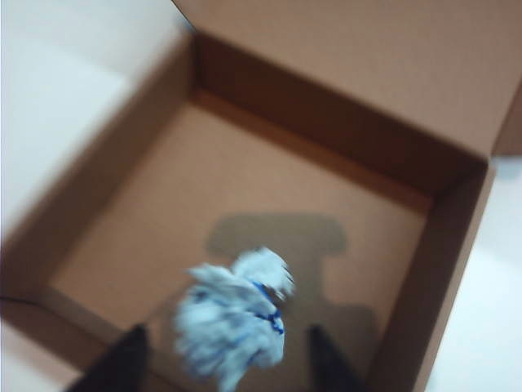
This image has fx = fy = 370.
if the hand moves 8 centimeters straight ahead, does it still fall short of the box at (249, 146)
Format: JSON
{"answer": true}
